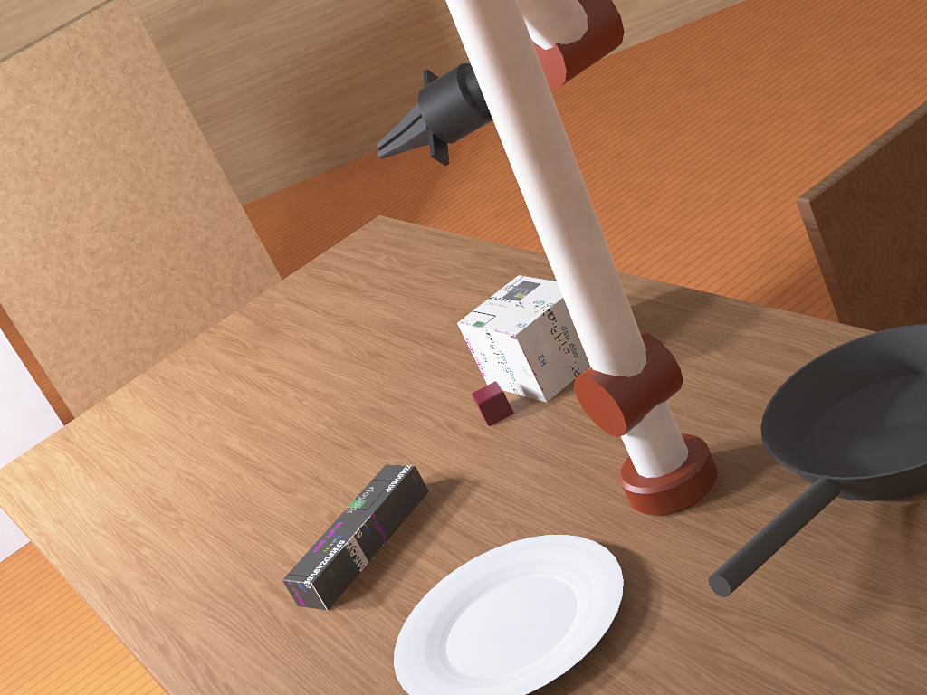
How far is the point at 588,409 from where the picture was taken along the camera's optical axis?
1425mm

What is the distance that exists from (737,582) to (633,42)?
12.493ft

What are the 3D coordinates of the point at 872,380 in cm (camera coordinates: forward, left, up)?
(147.0, -40.8, -3.3)

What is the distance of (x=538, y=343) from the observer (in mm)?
1703

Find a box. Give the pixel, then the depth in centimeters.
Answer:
(526, 339), 169.2 centimeters

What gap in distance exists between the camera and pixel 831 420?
144.8 centimetres

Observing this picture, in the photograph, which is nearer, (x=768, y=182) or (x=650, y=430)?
(x=650, y=430)

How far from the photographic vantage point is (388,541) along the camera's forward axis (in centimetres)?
160.9

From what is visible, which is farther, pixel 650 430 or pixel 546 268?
pixel 546 268

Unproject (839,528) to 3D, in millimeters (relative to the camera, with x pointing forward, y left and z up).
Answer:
(1311, -335, -161)

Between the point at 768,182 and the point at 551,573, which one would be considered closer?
the point at 551,573

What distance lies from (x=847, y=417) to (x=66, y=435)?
1.286 m

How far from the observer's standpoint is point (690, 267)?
3301 mm

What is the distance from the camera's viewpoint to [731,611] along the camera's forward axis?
1.277 m

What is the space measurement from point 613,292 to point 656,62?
337.1cm

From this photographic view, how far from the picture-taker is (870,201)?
2576 millimetres

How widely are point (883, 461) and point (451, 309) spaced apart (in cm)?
82.7

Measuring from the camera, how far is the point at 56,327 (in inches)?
129.78
